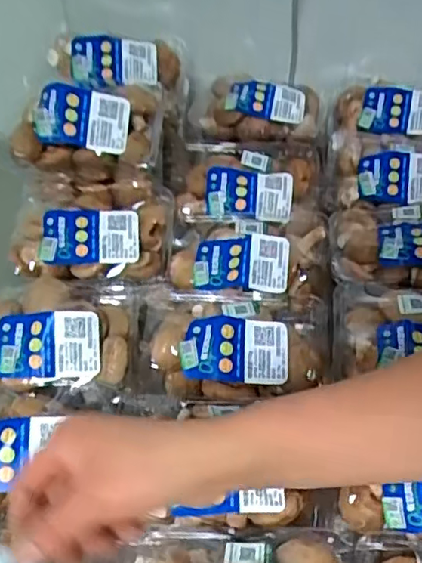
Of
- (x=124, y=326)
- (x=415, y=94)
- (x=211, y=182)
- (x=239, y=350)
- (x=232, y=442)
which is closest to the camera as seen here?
(x=232, y=442)

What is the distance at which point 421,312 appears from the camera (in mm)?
538

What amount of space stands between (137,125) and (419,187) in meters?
0.332

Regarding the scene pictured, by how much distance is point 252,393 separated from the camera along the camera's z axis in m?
0.521

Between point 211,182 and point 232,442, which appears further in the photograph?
point 211,182

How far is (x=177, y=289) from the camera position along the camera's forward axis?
0.609 metres

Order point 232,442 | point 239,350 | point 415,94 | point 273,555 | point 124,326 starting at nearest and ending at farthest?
point 232,442, point 273,555, point 239,350, point 124,326, point 415,94

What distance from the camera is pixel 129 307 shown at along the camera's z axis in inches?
23.71

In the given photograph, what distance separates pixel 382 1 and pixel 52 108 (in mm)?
630

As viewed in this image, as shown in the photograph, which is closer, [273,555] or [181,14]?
[273,555]

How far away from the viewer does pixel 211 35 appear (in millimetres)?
845

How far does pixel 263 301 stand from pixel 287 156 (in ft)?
0.704

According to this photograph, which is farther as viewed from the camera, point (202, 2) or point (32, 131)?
point (202, 2)

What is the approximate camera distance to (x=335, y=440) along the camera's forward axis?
313 millimetres

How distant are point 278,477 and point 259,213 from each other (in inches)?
15.90

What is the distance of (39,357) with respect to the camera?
1.738ft

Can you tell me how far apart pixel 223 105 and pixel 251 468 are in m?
0.550

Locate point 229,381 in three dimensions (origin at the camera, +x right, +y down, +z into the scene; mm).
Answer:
(17, 91, 516)

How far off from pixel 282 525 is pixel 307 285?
0.260 meters

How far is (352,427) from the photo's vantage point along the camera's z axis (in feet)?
1.030

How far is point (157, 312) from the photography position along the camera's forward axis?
668 mm

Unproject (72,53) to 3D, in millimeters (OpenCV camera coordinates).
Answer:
(-154, -251, 723)

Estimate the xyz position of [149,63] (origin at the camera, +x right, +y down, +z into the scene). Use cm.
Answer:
(-6.9, -24.4, 72.4)
